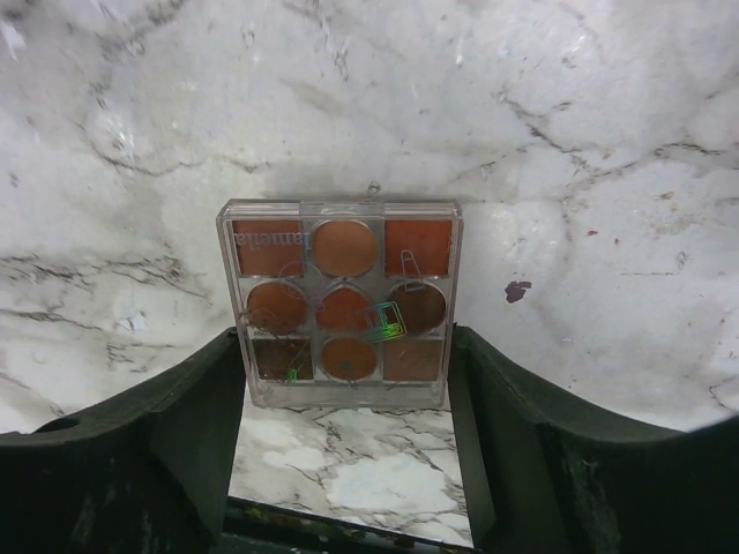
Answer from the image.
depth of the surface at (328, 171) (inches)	5.5
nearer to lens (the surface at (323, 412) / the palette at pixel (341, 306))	palette at pixel (341, 306)
